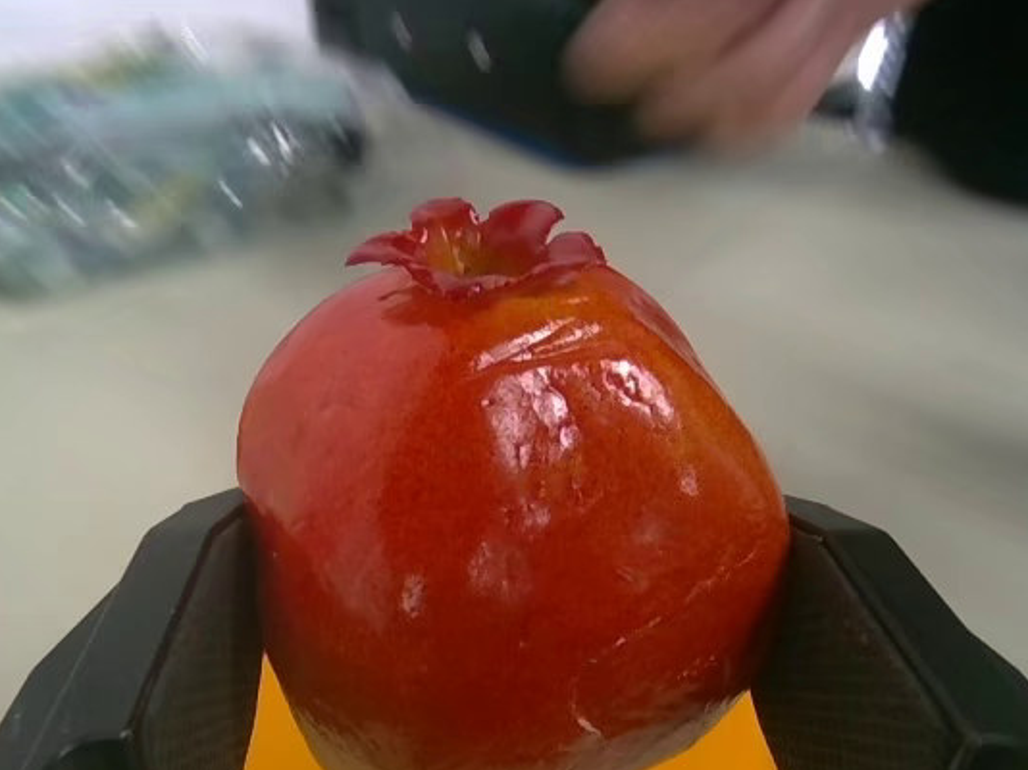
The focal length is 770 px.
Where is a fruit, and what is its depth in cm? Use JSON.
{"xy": [514, 511], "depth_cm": 7.1}
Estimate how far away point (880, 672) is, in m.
0.065
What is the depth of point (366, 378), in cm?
8.0
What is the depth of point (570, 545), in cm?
7.1
